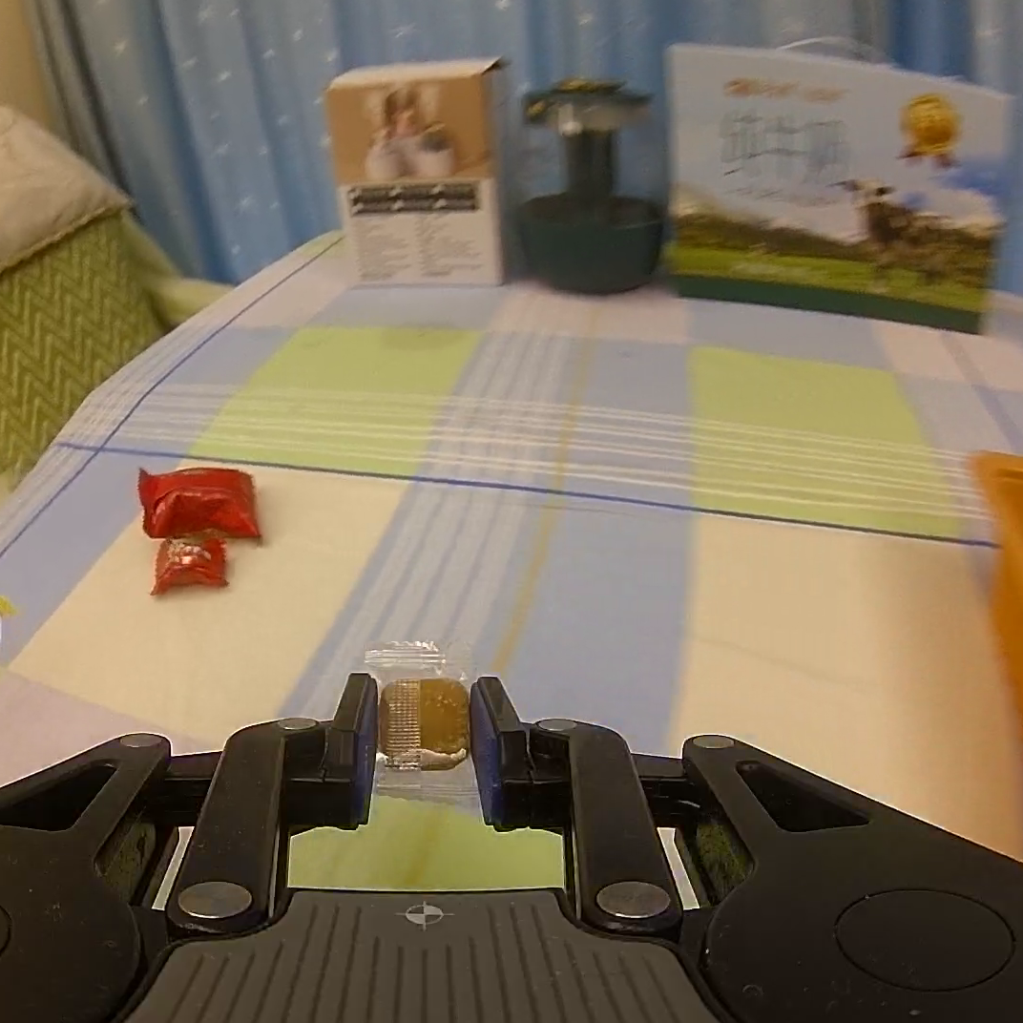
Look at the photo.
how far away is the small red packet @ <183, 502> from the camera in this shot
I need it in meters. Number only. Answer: 0.342
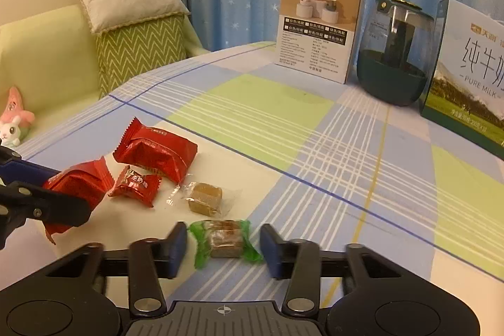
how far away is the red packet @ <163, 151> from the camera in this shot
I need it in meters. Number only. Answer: 0.200
